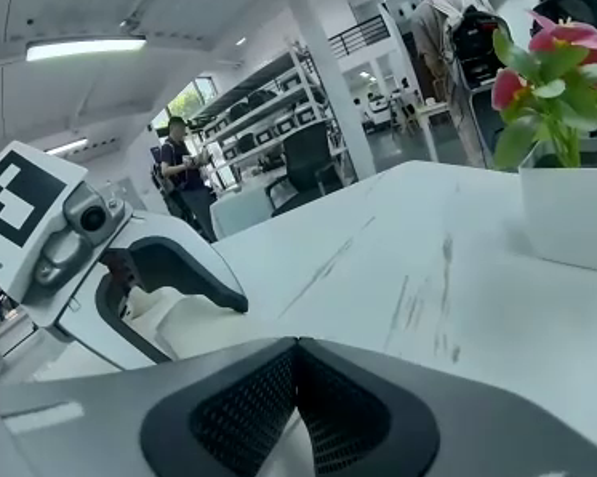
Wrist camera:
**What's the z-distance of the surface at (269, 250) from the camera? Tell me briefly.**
Roughly 35 cm.

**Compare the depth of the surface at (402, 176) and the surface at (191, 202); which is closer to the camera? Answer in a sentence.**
The surface at (402, 176) sits closer.

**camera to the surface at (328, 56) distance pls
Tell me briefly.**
Approximately 248 cm.

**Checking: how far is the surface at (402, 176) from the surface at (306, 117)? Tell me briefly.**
About 254 cm, straight-line.

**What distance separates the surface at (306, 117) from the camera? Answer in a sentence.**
I'd estimate 259 cm.

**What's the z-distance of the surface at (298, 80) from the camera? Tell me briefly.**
248 cm or so.

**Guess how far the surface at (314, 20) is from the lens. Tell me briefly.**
Around 230 cm.

